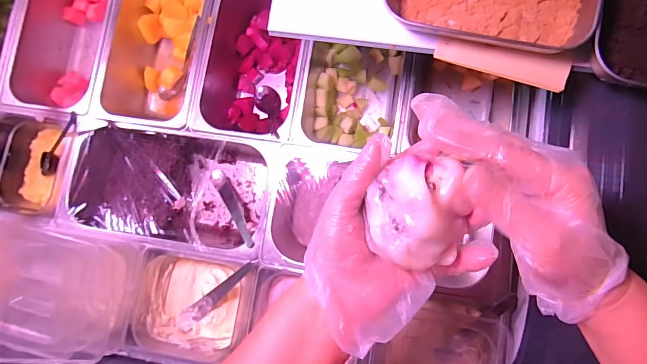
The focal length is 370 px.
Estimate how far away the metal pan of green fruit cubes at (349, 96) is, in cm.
59.2
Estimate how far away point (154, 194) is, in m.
0.545
